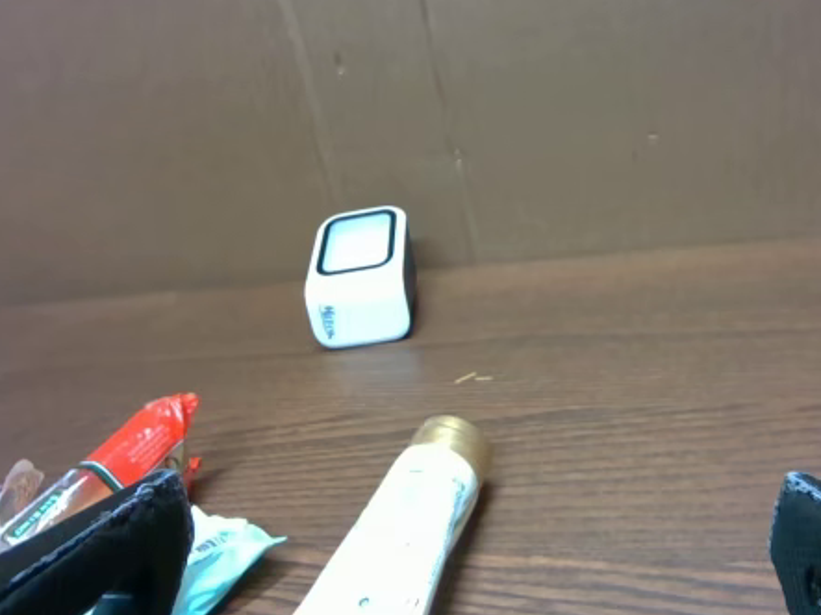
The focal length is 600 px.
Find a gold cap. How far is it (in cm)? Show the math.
Location: (449, 432)
Edge pixels: (424, 424), (489, 459)
Span in the image = √((489 − 424)² + (459 − 424)²) = 74 px
Actual span ≈ 4.3 cm
Distance from the camera = focal length × actual span / span in the image = 600 × 4.3 / 74 = 34.9 cm
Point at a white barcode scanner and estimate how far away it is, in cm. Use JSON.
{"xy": [362, 276], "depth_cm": 52.3}
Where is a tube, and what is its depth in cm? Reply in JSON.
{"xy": [378, 577], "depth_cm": 26.9}
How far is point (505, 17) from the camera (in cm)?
54.7
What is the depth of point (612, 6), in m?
0.524
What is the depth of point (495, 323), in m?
0.534
